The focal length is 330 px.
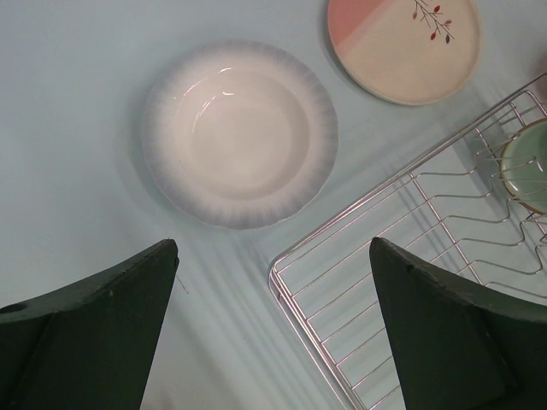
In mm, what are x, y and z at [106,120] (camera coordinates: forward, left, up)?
(371, 190, 98)

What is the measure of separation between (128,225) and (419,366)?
0.334 m

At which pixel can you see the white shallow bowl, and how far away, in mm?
[244,132], 385 mm

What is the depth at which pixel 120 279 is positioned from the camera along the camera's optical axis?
0.323 ft

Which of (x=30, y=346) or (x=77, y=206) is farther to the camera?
(x=77, y=206)

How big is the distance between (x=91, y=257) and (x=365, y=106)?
362 millimetres

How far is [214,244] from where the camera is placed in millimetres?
373

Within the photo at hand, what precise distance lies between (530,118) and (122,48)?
526mm

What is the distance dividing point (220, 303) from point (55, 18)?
0.372m

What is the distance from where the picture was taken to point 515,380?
0.062m

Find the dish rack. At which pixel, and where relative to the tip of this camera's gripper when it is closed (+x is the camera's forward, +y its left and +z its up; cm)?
[440, 220], offset (26.3, -20.5, 0.2)

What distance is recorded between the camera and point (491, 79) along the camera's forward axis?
442 mm

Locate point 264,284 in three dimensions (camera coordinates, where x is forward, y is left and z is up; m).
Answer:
(0.376, 0.013, -0.087)

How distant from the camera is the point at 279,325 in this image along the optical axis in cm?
37.4

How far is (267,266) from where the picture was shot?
1.242 ft

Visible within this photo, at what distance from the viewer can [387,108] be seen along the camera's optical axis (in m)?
0.418

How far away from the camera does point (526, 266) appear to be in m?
0.423

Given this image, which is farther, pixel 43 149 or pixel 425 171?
pixel 425 171

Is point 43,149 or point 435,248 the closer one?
point 43,149
